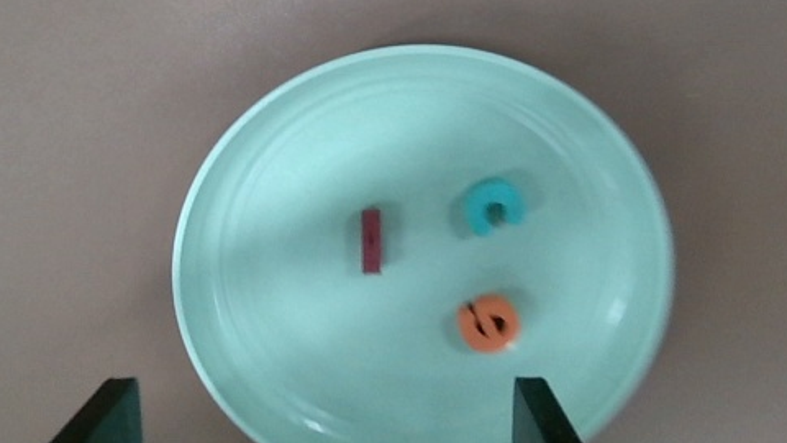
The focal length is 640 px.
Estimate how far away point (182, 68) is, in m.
0.254
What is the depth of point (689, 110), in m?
0.256
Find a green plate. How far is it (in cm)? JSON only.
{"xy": [250, 374], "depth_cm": 26.9}
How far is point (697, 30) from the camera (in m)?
0.247
